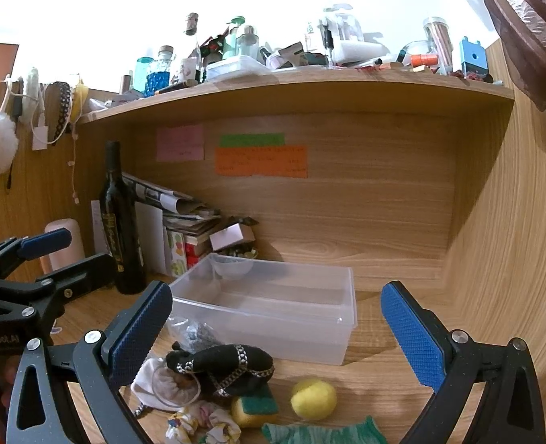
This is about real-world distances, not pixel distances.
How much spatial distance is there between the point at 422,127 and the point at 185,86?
0.432 metres

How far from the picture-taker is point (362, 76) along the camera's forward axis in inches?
9.16

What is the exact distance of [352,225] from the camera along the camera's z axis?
1.631 feet

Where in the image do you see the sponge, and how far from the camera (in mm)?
(254, 408), 185 mm

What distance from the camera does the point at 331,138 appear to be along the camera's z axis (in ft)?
1.528

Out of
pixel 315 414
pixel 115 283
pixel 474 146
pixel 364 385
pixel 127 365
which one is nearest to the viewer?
pixel 127 365

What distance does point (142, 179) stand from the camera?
2.021 feet

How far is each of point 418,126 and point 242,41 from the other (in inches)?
14.64

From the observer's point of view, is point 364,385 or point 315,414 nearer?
point 315,414

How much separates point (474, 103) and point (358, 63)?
0.184m

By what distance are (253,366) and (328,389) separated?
3.50 inches

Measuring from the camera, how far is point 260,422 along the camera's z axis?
179mm

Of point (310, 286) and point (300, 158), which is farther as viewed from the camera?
point (300, 158)

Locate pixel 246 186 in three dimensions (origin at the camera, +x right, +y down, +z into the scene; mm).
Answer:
(-59, -77, 542)

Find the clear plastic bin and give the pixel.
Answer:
[283, 302]

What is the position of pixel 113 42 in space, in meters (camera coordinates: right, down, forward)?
(-0.534, -0.589, 0.531)

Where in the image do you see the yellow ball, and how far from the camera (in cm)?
[314,398], 19.6 cm

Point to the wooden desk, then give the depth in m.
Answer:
(383, 367), 0.263 m

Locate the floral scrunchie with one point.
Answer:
(202,432)

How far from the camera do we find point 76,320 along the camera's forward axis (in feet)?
1.026

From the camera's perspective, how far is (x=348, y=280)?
0.382 m

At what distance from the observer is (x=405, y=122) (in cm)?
41.1
